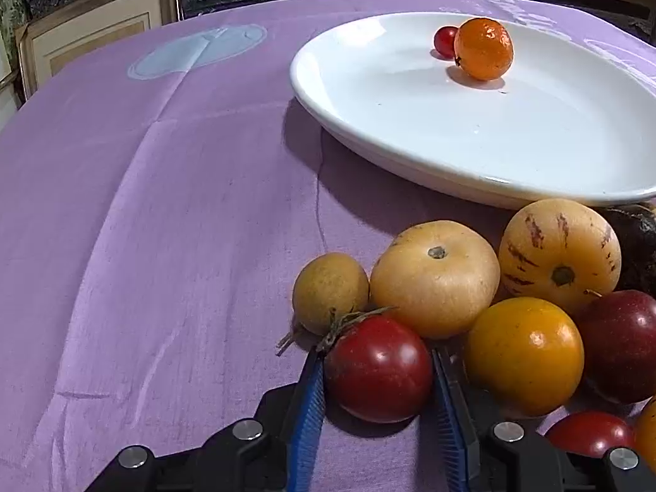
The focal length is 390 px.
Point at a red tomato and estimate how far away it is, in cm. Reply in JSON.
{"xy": [378, 368], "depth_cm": 10.4}
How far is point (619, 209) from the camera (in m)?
0.133
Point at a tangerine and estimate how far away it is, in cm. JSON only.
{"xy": [483, 48], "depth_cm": 23.5}
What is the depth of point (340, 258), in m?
0.133
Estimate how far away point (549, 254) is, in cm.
12.1
